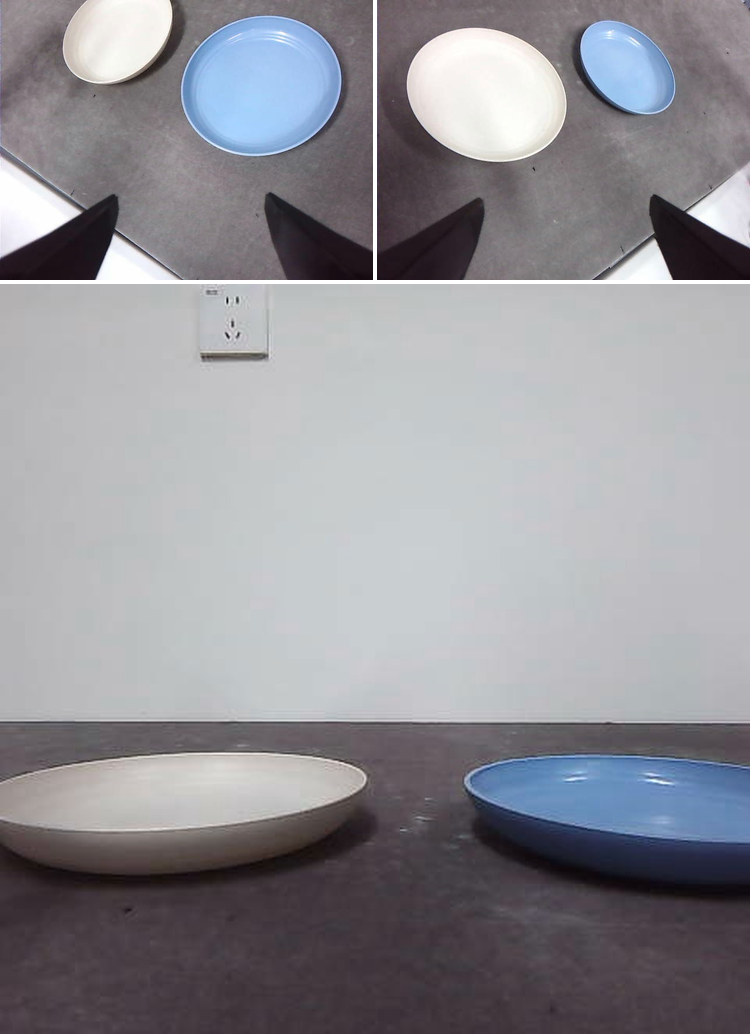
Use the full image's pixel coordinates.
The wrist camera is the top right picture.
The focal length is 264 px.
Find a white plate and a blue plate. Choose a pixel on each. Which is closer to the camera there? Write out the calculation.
White plate: pixel (486, 94), depth ≈ 36.5 cm
Blue plate: pixel (627, 65), depth ≈ 50.7 cm
Compare the depths: 36.5 < 50.7
Answer: white plate
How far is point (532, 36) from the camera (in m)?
0.447
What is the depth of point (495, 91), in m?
0.373
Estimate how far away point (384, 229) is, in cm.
26.3
